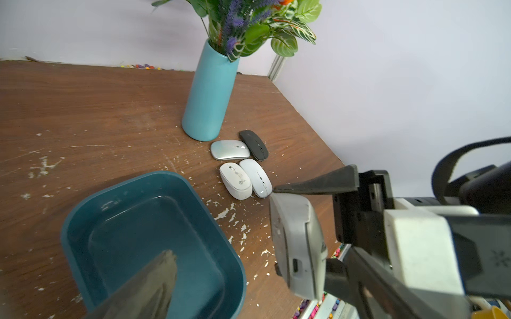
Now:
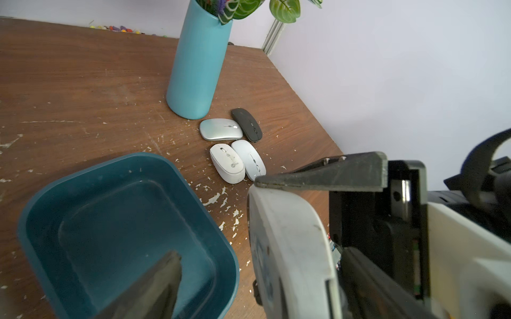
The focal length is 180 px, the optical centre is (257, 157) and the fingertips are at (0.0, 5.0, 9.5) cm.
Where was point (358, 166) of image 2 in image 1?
[338, 174]
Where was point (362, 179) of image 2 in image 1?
[342, 182]
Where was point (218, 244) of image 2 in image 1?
[227, 256]
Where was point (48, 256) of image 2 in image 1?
[82, 260]
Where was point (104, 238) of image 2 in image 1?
[126, 247]
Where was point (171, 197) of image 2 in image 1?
[185, 212]
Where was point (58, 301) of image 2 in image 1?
[90, 298]
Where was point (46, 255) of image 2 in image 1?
[80, 260]
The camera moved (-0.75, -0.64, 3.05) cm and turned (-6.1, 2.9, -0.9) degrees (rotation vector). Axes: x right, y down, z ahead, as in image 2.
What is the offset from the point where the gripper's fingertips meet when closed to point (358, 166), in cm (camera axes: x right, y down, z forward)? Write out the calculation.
In image 1: (338, 174)
Lens distortion: small
Without the rotation = (338, 174) rotated by (6.1, -2.9, 0.9) degrees = (327, 156)
Parallax in x = 327 - 358 = -31 px
Pixels from centre = 327 - 257 = 70 px
Depth = (focal length * move right - pixels from centre * move ahead) / parallax = (180 * (-0.75) - 70 * 3.05) / (-31) = (-135 - 213.5) / (-31) = -348.5 / (-31) = 11.2 cm
Right of the camera = (x - centre x) * depth / focal length = (358 - 257) * 11.2 / 180 = 6.3 cm
Down from the camera = (y - centre y) * depth / focal length = (166 - 157) * 11.2 / 180 = 0.6 cm
Offset = (right, down, depth) - fingertips = (6.3, 0.6, 11.2) - (0.0, 5.0, 9.5) = (6.3, -4.4, 1.7) cm
Between the fingers? no
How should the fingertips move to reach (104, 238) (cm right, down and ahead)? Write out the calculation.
In image 1: (126, 247)
Lens distortion: small, but non-square pixels can throw off triangulation
Depth by eye: about 24.5 cm
Right of the camera: about -21.0 cm
Down from the camera: about 10.4 cm
Offset = (right, down, depth) - fingertips = (-21.0, 10.4, 24.5) - (0.0, 5.0, 9.5) = (-21.0, 5.4, 15.0) cm
Between the fingers? no
